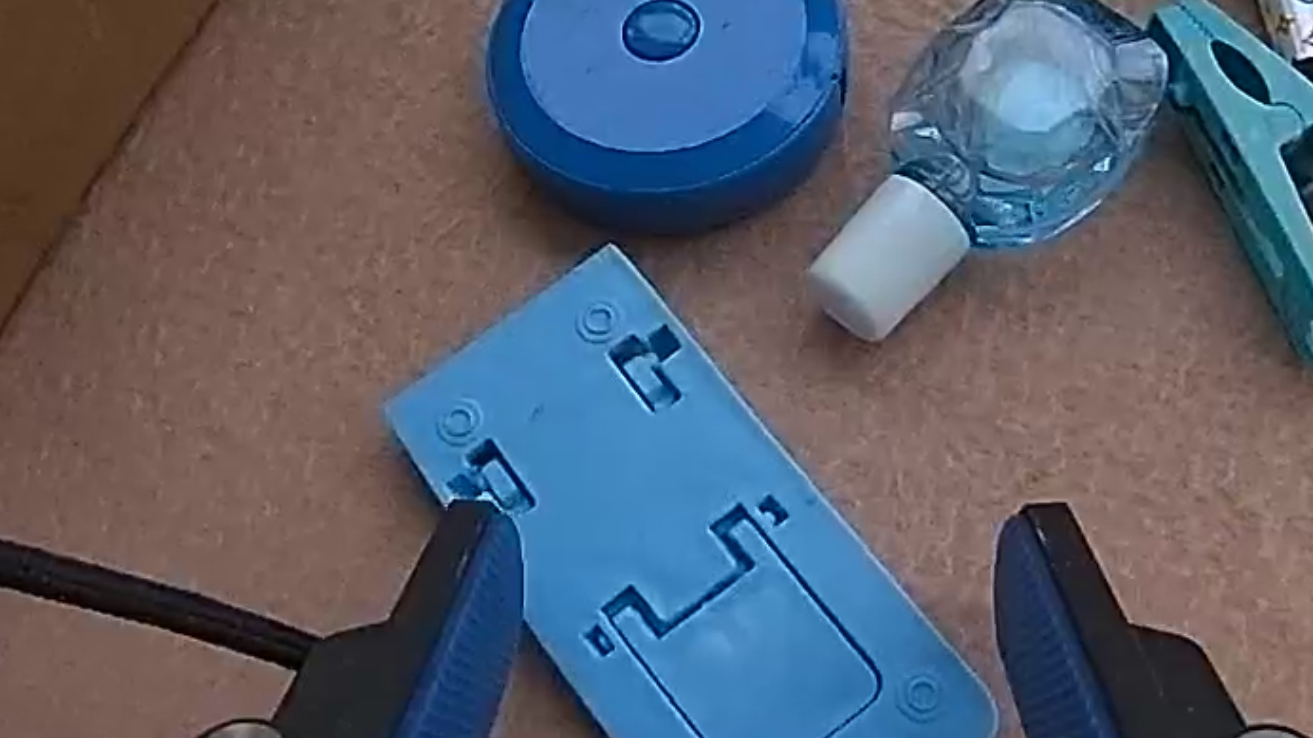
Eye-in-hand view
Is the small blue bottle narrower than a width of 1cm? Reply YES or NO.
NO
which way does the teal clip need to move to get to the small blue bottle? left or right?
left
